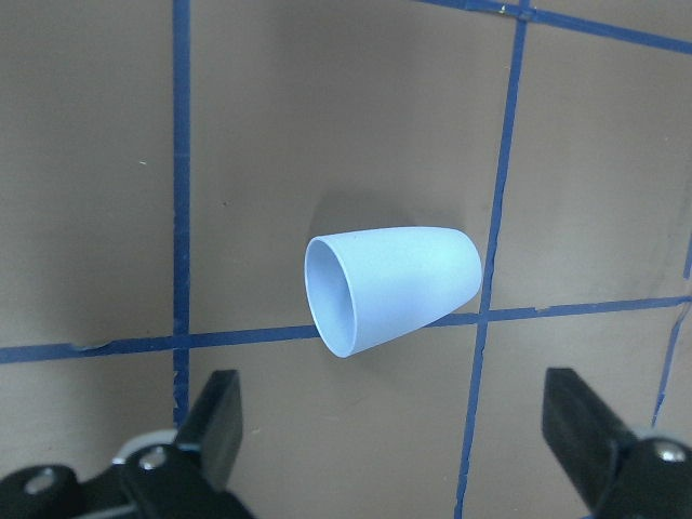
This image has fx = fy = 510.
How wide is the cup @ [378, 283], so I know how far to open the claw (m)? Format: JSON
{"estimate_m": 0.068}
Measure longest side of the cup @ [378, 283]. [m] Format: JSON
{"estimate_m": 0.119}
